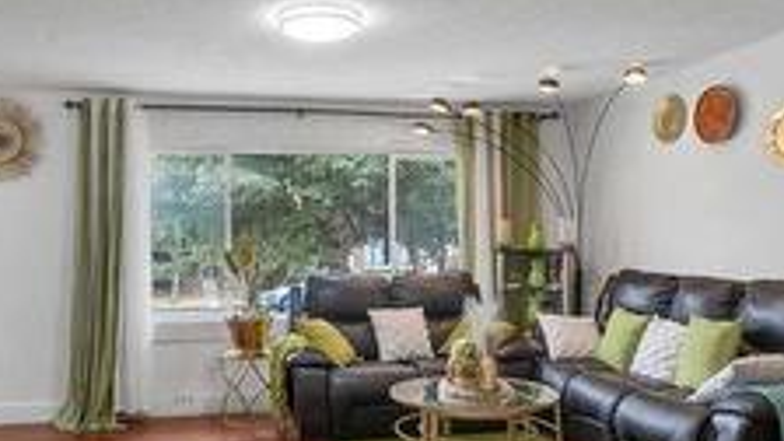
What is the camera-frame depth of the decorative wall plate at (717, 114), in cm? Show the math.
Edge pixels: (717, 83), (717, 145)
Physical size parallel to the image plane ≈ 36.7 cm
Apparent size = 145 - 83 = 62 px
Focal length ≈ 800 px
Distance = focal length * physical size / apparent size = 800 * 36.7 / 62 = 473.5 cm
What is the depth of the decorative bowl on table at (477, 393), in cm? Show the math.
Edge pixels: (436, 391), (515, 393)
Physical size parallel to the image plane ≈ 38.6 cm
Apparent size = sqrt((515 - 436)^2 + (393 - 391)^2) = 79 px
Distance = focal length * physical size / apparent size = 800 * 38.6 / 79 = 390.9 cm
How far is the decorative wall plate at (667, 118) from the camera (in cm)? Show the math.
Edge pixels: (669, 93), (669, 144)
Physical size parallel to the image plane ≈ 33.4 cm
Apparent size = 144 - 93 = 51 px
Distance = focal length * physical size / apparent size = 800 * 33.4 / 51 = 523.9 cm
